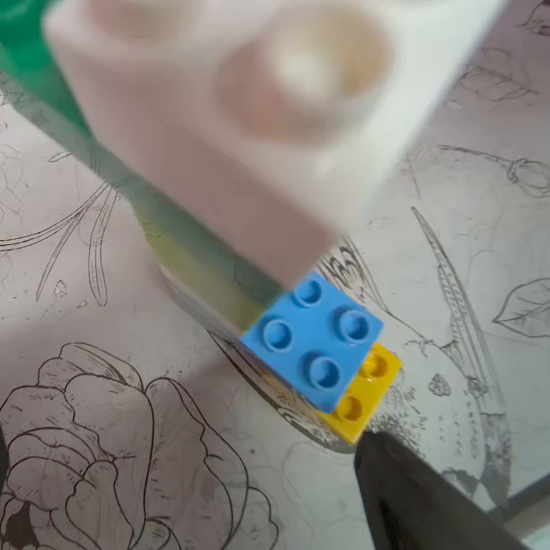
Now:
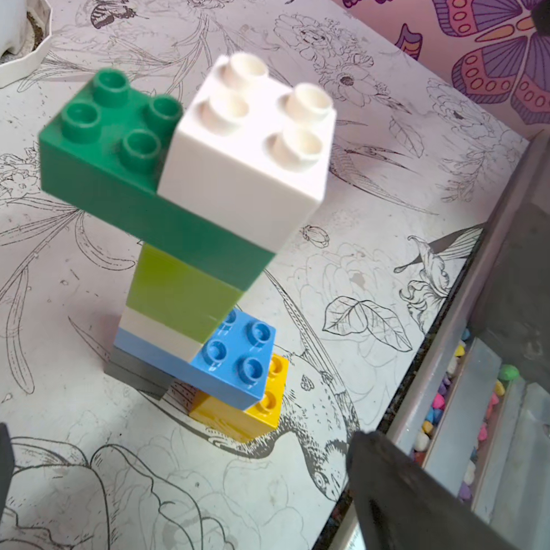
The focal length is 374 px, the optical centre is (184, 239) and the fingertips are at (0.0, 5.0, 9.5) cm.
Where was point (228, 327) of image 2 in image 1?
[305, 307]
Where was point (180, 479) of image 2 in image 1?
[234, 439]
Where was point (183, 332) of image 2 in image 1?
[215, 309]
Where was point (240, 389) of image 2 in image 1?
[301, 391]
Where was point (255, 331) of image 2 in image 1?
[345, 321]
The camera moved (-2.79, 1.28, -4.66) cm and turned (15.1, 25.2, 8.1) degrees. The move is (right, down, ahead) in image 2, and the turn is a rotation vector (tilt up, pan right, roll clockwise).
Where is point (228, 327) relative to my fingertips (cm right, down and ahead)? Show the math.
In image 1: (305, 307)
Lens distortion: small
With the camera's turn undone = (305, 307) rotated by (-15.1, -25.2, -8.1) degrees = (155, 404)
Parallax in y = 404 - 327 = 77 px
Pixels from centre = 404 - 239 = 165 px
Depth = (focal length * move down - pixels from centre * move ahead) / parallax = (374 * 1.28 - 165 * (-4.66)) / 77 = (478.72 - (-768.9)) / 77 = 1247.62 / 77 = 16.2 cm
Right of the camera: about 1.9 cm
Down from the camera: about 3.6 cm
From the fingertips = (right, down, depth) - fingertips = (1.9, 3.6, 16.2) - (0.0, 5.0, 9.5) = (1.9, -1.4, 6.7) cm
Between the fingers? no
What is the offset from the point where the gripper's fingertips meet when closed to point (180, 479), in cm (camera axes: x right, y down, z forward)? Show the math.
In image 1: (234, 439)
Lens distortion: small
With the camera's turn undone = (234, 439) rotated by (-15.1, -25.2, -8.1) degrees = (102, 599)
Parallax in y = 599 - 479 = 120 px
Pixels from centre = 599 - 239 = 360 px
Depth = (focal length * move down - pixels from centre * move ahead) / parallax = (374 * 1.28 - 360 * (-4.66)) / 120 = (478.72 - (-1677.6)) / 120 = 2156.32 / 120 = 18.0 cm
Right of the camera: about -0.2 cm
Down from the camera: about 10.8 cm
From the fingertips = (right, down, depth) - fingertips = (-0.2, 10.8, 18.0) - (0.0, 5.0, 9.5) = (-0.2, 5.8, 8.5) cm
Between the fingers? no
